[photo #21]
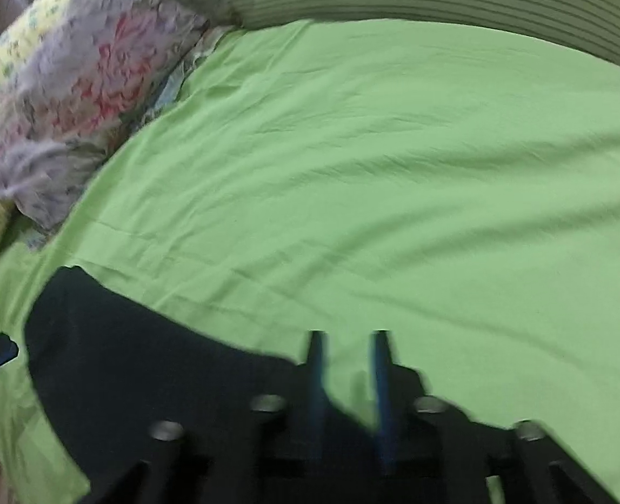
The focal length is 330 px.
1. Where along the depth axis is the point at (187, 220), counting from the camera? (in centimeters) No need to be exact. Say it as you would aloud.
twenty-seven centimetres
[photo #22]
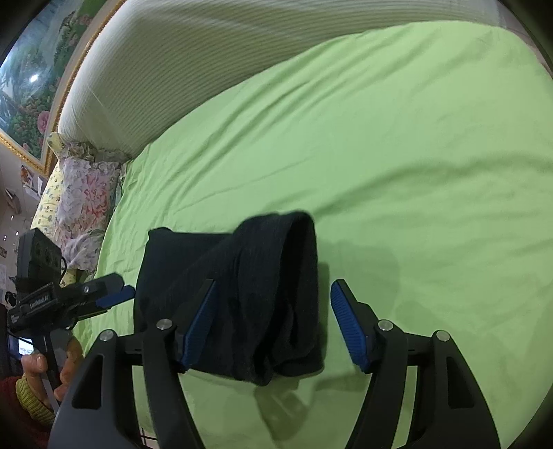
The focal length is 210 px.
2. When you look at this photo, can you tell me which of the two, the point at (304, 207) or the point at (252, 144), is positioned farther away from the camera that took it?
the point at (252, 144)
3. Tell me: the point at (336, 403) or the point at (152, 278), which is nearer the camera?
the point at (336, 403)
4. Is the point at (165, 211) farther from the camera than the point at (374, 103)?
yes
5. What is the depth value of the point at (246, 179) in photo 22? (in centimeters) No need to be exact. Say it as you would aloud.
twenty-eight centimetres
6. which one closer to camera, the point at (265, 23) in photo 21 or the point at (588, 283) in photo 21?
the point at (588, 283) in photo 21
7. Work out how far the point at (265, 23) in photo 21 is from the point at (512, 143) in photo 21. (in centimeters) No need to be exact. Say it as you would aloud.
thirty-five centimetres
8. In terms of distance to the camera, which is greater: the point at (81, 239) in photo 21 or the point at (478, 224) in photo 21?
the point at (81, 239) in photo 21
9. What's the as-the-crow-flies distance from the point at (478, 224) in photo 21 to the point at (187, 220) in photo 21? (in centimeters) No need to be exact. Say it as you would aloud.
twenty-two centimetres
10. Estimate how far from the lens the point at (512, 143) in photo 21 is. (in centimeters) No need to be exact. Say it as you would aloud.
nineteen centimetres
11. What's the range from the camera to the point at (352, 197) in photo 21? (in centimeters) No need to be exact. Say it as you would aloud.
twenty-two centimetres
